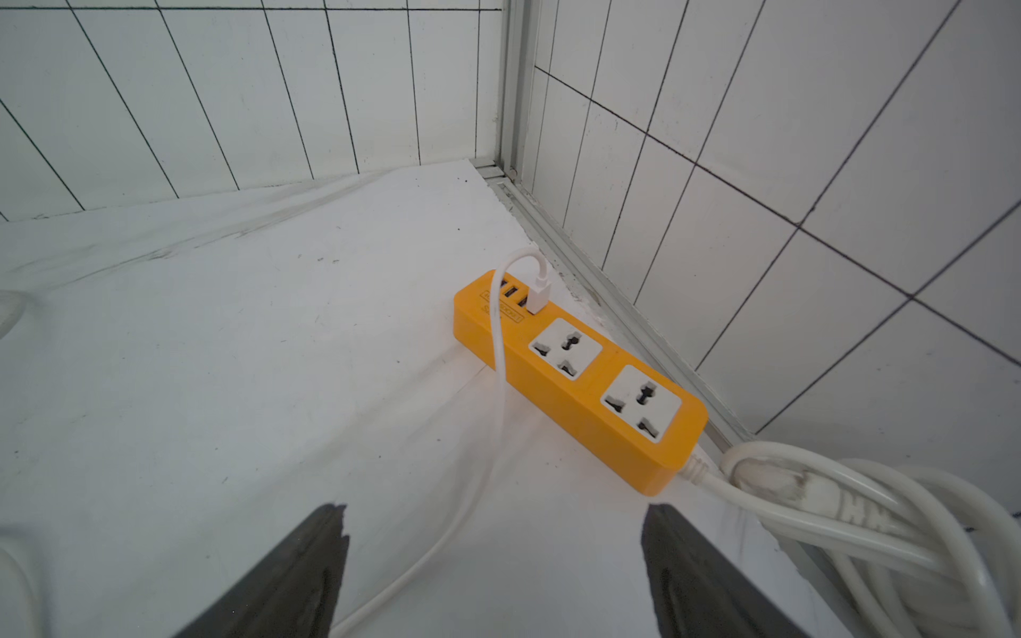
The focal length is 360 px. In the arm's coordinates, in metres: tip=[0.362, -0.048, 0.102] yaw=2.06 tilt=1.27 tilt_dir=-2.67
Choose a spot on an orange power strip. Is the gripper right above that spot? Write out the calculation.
Orange power strip: pixel (580, 376)
Spot straight below the gripper: (489, 602)
Offset right in the image ≈ 0.049 m
Offset up in the image ≈ 0.095 m
Image right, in the arm's axes = (cos(yaw), sin(yaw)) = (cos(2.06), sin(2.06)) = (-0.470, 0.883)
Image up, in the arm's axes = (-sin(yaw), cos(yaw)) = (-0.883, -0.470)
Move = offset right × image right + offset up × image up = 0.049 × (-0.470, 0.883) + 0.095 × (-0.883, -0.470) = (-0.107, -0.001) m
Target = tip + move = (0.362, -0.048) + (-0.107, -0.001) = (0.255, -0.049) m
Length of the move = √((-0.107)² + (-0.001)²) = 0.107 m
Lined up (within 0.02 m)? 0.107 ≥ 0.02, so no
